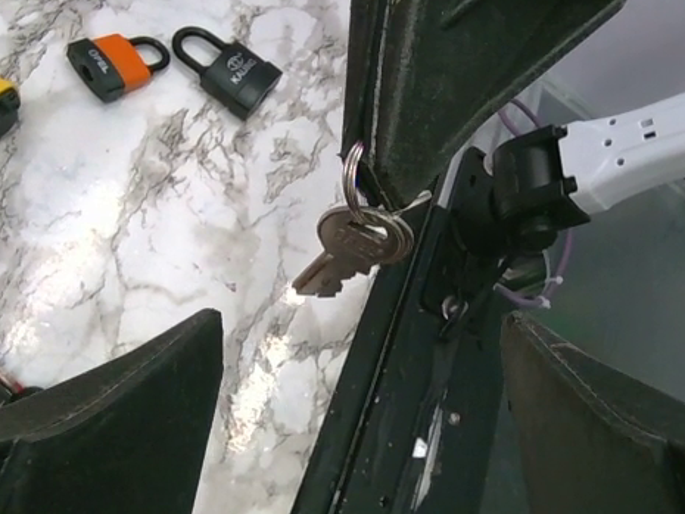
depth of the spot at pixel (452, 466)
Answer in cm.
The spot at pixel (452, 466) has a depth from the camera of 48.6 centimeters.
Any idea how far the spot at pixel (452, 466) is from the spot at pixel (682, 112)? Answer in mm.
In the real scene, the spot at pixel (452, 466) and the spot at pixel (682, 112) are separated by 331 millimeters, point to point.
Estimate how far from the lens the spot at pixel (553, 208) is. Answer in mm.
The depth of the spot at pixel (553, 208) is 443 millimeters.
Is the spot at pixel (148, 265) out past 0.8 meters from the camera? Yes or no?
no
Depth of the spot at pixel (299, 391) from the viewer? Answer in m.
Looking through the camera, the spot at pixel (299, 391) is about 0.451 meters away.
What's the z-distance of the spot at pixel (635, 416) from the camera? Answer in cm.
The distance between the lens and the spot at pixel (635, 416) is 7.8 centimeters.
